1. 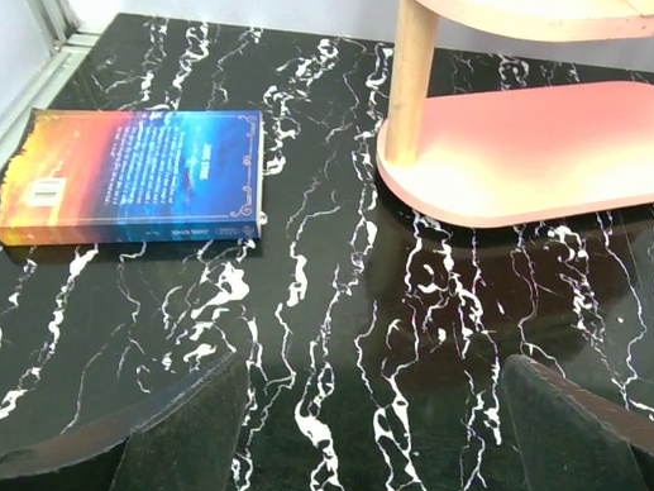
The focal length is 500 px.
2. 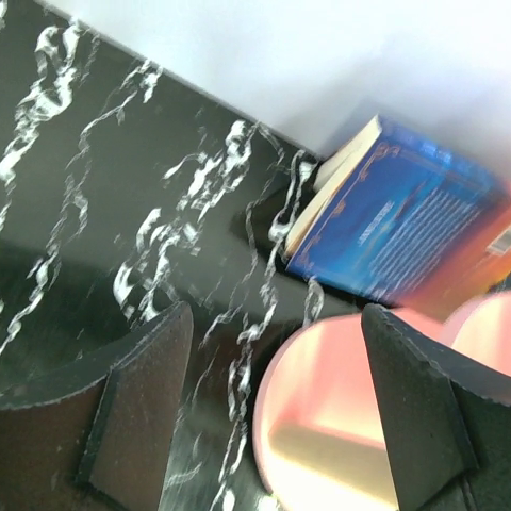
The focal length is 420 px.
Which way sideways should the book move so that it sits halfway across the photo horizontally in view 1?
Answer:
Right.
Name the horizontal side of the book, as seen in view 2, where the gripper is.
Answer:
Left.
